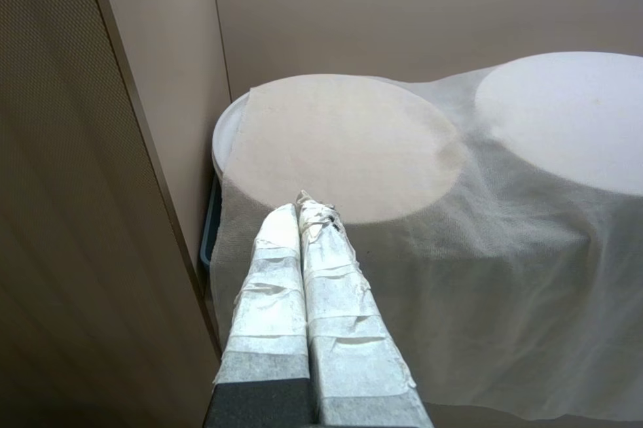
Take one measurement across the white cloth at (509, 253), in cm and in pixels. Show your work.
True size ≈ 36.3 cm
Edges: (509, 97), (509, 412)
Apparent size = 412 - 97 = 315 px
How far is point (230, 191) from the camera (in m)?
0.367
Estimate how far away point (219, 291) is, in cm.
37.6
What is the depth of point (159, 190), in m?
0.280
